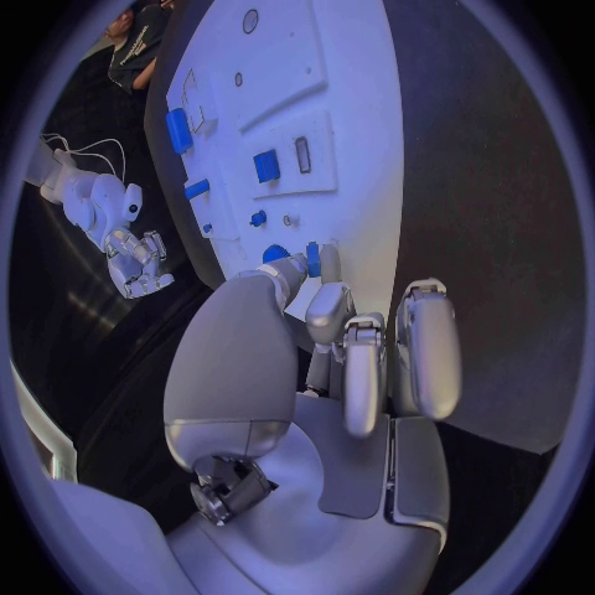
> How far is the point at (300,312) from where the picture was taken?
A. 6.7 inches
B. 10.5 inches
B
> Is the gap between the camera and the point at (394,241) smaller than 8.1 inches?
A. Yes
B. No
A
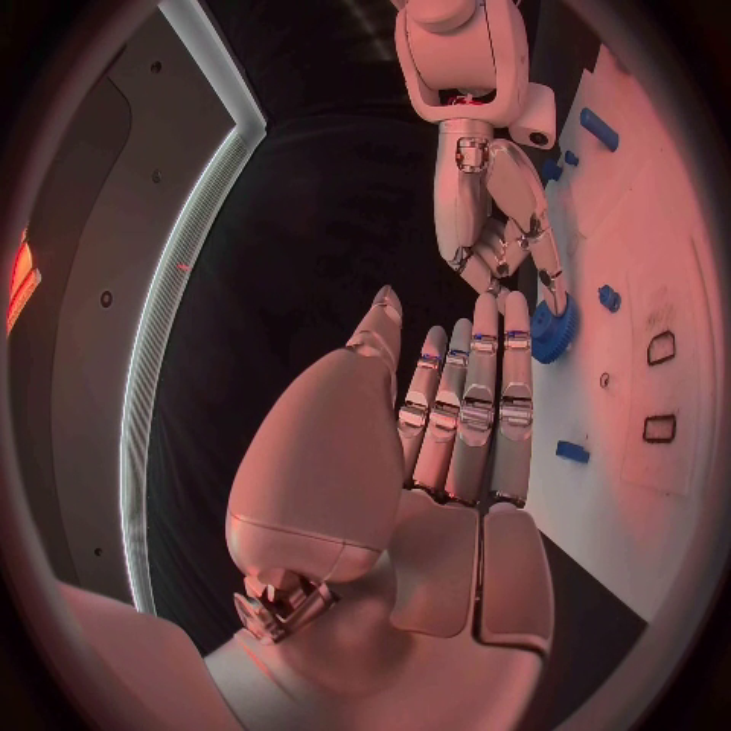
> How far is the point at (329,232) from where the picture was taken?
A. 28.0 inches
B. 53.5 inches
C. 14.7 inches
A
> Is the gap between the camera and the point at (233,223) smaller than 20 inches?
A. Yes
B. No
B
